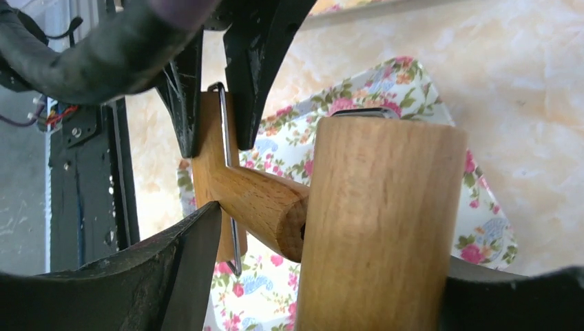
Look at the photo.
Question: Seen from the camera, is the motion right or left when the hand shifts sideways from where the wooden rolling pin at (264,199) is to where the wooden roller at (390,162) is?
Answer: right

Question: Relative to the wooden roller, is steering to the right a move away from or toward it?
Answer: toward

